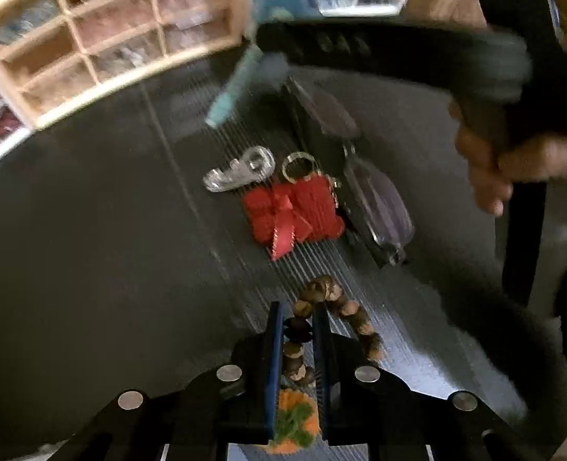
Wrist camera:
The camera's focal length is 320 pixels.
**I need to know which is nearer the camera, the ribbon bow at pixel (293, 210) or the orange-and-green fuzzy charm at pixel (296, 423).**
the orange-and-green fuzzy charm

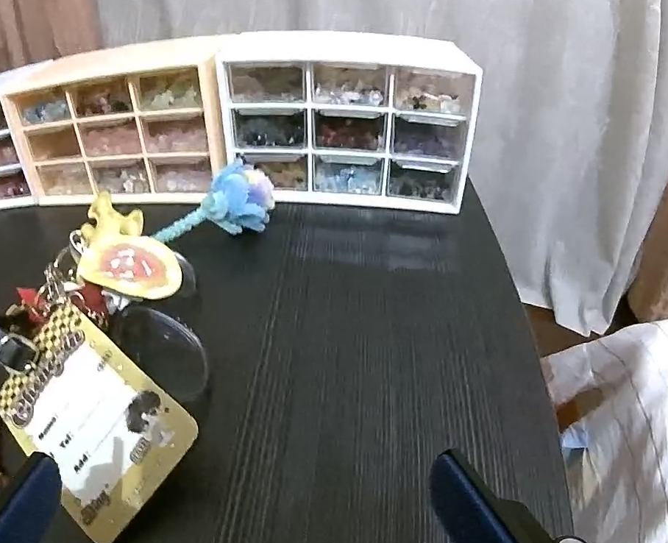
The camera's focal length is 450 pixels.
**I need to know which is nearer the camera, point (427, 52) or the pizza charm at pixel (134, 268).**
the pizza charm at pixel (134, 268)

